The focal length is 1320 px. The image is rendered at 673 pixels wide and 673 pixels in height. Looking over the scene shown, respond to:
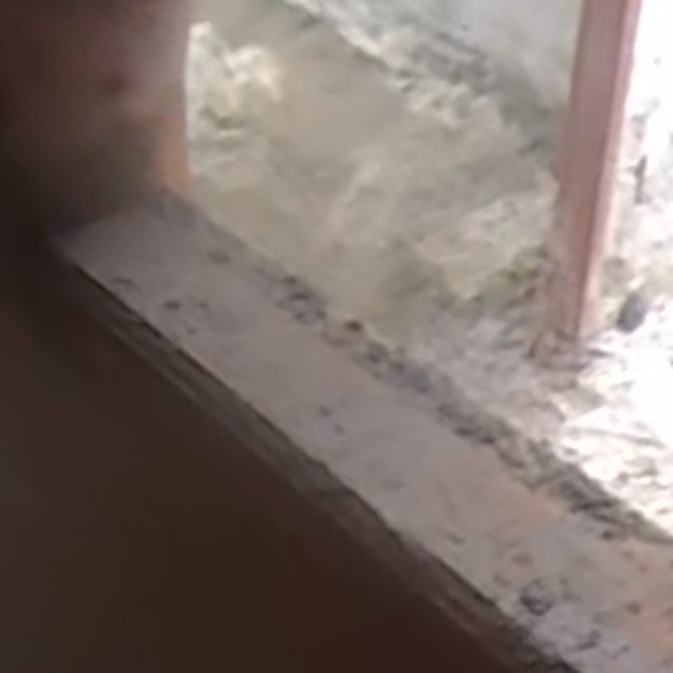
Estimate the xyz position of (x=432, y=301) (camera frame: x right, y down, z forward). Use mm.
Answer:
(207, -75, 2842)

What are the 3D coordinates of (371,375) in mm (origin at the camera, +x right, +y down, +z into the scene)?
(17, 18, 621)

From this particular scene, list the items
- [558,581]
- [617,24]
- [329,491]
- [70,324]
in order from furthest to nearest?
1. [617,24]
2. [70,324]
3. [329,491]
4. [558,581]

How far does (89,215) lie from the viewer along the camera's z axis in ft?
2.398

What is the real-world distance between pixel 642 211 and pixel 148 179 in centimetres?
199.8

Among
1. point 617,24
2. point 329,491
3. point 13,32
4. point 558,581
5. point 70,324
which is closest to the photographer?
point 558,581

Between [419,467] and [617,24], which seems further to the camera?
[617,24]

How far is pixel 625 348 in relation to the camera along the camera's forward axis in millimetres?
2744

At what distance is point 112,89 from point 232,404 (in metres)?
0.195

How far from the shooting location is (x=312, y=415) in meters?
0.583

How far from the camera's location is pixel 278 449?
0.568 m

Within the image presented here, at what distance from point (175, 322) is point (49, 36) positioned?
14.9 centimetres

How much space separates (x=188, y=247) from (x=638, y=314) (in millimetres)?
2186

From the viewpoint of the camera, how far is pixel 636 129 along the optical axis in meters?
2.302

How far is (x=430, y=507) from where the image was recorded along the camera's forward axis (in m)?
0.533

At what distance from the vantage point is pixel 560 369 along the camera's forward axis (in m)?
2.602

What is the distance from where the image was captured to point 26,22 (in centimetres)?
62.1

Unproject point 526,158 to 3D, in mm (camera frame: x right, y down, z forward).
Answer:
(419, -391, 2891)

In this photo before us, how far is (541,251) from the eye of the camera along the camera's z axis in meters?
2.769

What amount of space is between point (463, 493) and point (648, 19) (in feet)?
5.946

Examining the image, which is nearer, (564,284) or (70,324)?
(70,324)

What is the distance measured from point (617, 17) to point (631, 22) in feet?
0.108

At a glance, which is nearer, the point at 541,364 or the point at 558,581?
the point at 558,581
